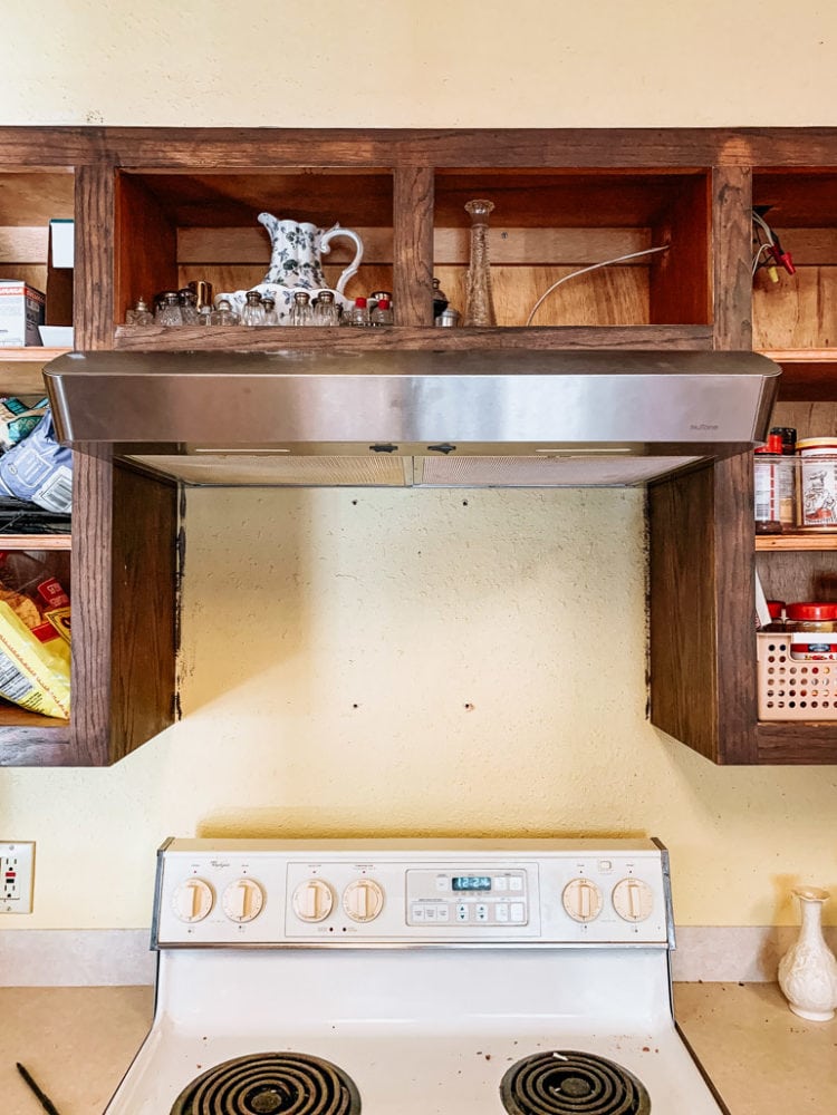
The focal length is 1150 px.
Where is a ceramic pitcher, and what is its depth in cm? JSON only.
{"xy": [305, 253], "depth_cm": 160.5}
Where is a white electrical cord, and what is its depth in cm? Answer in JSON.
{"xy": [592, 269], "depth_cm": 166.2}
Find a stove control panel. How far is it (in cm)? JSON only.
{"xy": [413, 893], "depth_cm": 165.1}
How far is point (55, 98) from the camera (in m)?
1.761
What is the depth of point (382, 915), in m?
1.644
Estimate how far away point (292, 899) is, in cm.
164.9
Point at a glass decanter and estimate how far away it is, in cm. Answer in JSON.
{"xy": [479, 268], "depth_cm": 161.0}
